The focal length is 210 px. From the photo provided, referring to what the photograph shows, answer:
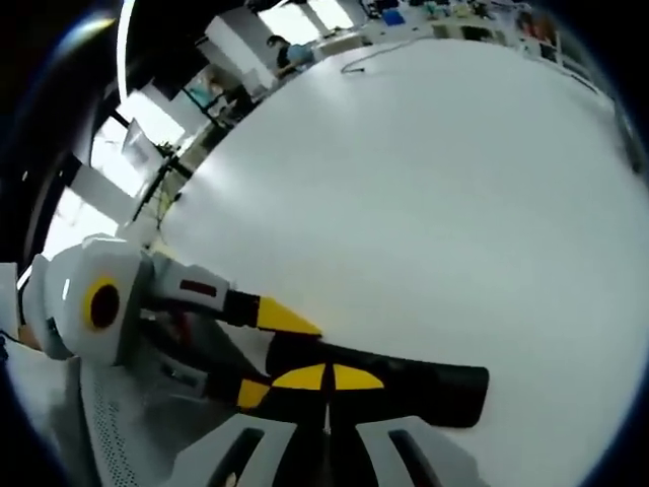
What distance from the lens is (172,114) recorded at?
2.420 metres

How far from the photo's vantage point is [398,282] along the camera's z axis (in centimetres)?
14.5

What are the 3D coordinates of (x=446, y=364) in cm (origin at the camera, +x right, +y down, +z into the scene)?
(7.3, 6.1, 10.4)

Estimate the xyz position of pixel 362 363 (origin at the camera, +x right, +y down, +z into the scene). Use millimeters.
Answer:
(23, 63, 123)

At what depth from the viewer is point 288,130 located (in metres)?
0.362

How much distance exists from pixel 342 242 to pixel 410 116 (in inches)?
8.13

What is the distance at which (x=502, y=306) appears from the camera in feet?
0.333

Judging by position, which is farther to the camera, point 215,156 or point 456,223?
point 215,156

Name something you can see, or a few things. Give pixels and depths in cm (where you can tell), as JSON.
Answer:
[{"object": "thin cable", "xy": [366, 58]}, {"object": "remote", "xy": [426, 391], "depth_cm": 9.7}]

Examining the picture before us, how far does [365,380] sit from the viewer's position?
0.086m

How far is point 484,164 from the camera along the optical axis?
0.145 meters

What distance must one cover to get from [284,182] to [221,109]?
2.131 meters

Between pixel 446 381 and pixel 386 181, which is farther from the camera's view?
pixel 386 181

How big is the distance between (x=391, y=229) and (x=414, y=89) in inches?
11.57

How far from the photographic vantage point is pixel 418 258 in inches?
5.71

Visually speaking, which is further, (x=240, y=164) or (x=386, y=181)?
(x=240, y=164)

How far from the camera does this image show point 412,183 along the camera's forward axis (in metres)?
0.175

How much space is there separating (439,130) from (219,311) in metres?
0.279
